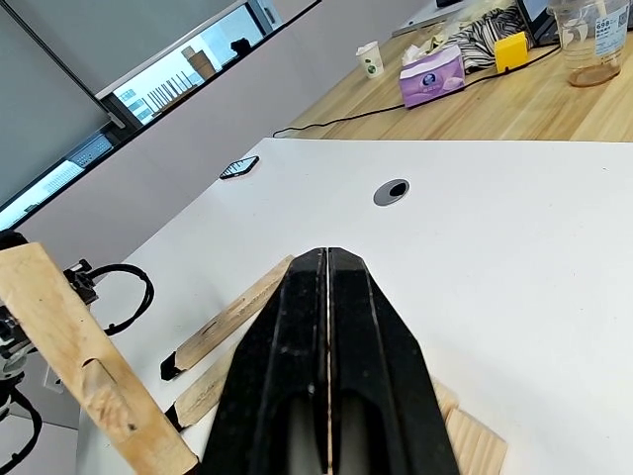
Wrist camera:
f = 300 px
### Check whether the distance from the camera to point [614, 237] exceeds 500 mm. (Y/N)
N

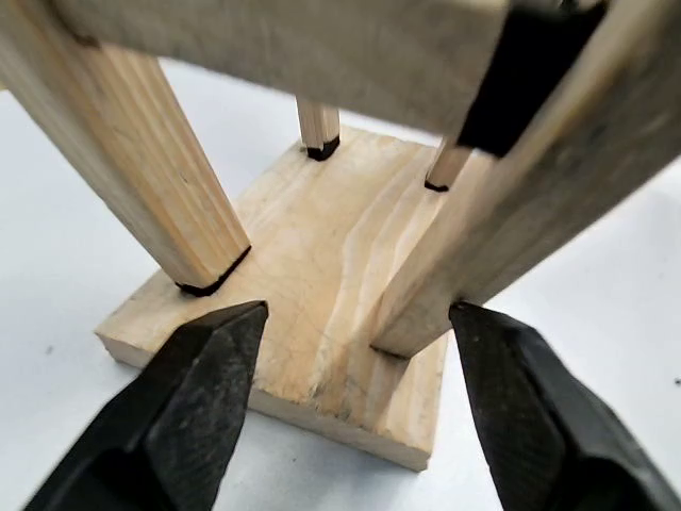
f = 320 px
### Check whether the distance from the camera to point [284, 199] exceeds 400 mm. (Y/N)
N

